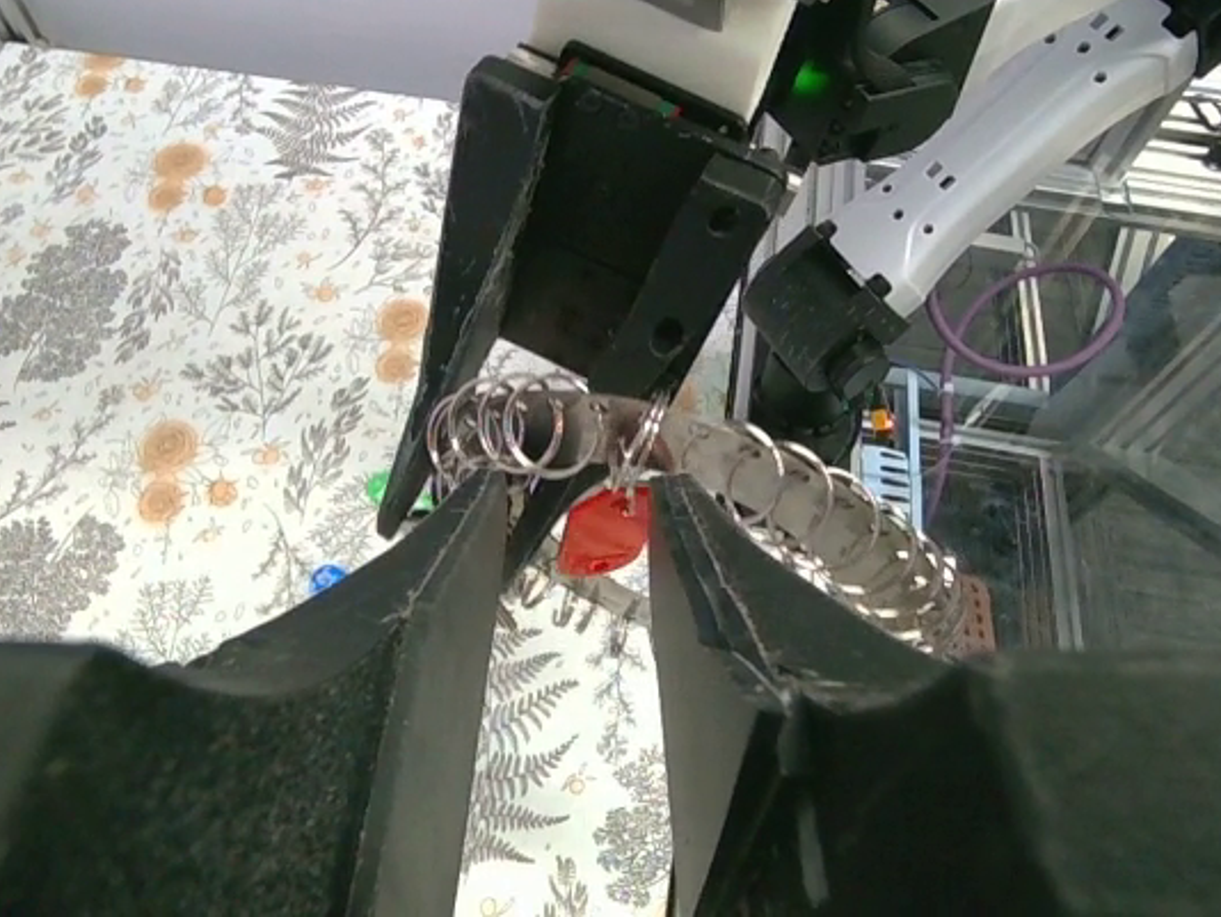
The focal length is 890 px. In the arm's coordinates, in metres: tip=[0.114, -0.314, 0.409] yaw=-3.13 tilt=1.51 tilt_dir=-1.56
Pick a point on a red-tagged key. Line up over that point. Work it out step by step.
Red-tagged key: at (604, 533)
Spot straight below the gripper: (549, 858)
Gap right in the picture ≈ 0.009 m
Gap up in the picture ≈ 0.023 m
Picture right, in the arm's axes = (cos(yaw), sin(yaw)) = (cos(-3.13), sin(-3.13)) = (-1.000, -0.012)
Picture up, in the arm's axes = (-sin(yaw), cos(yaw)) = (0.012, -1.000)
Move = gap right × picture right + gap up × picture up = 0.009 × (-1.000, -0.012) + 0.023 × (0.012, -1.000) = (-0.009, -0.023) m
New position = tip + move = (0.114, -0.314) + (-0.009, -0.023) = (0.105, -0.337) m
Length of the move = √((-0.009)² + (-0.023)²) = 0.025 m
Lined up before moving (within 0.02 m)? 0.025 ≥ 0.02, so no
